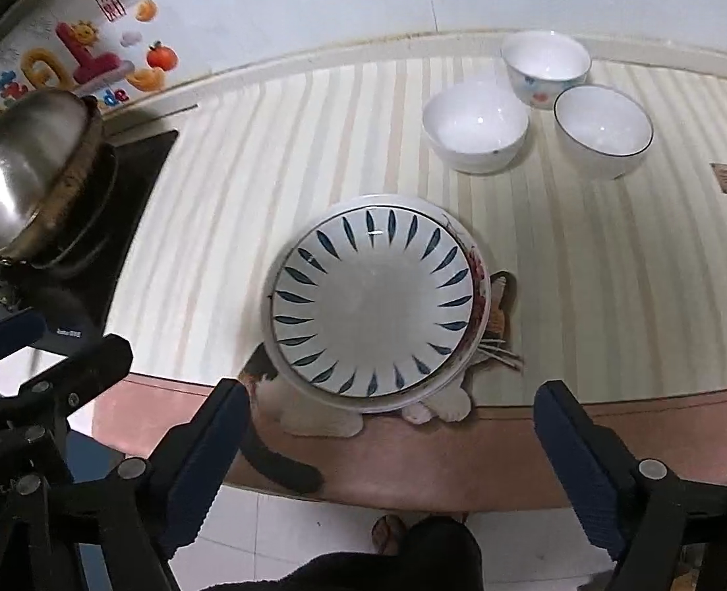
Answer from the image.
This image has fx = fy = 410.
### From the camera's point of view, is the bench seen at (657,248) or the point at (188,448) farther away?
the bench seen at (657,248)

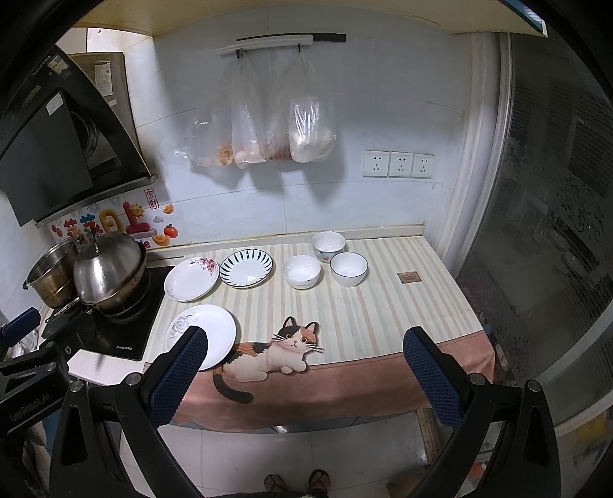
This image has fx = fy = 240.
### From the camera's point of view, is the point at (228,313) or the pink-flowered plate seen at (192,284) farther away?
the pink-flowered plate seen at (192,284)

